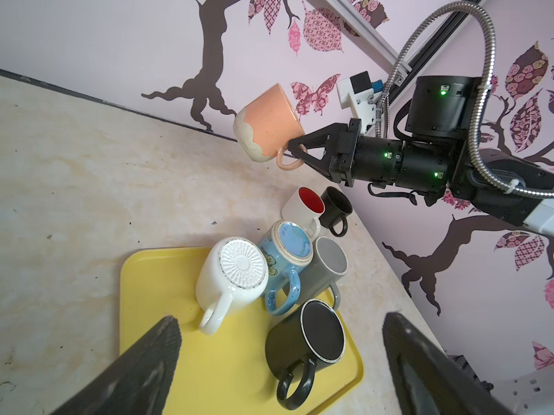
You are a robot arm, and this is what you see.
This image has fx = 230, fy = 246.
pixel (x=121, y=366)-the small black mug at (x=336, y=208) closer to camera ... Pixel (x=121, y=366).
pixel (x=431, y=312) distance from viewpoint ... 722 mm.
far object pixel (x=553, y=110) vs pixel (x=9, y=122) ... Pixel (x=553, y=110).
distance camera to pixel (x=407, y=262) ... 783 mm.
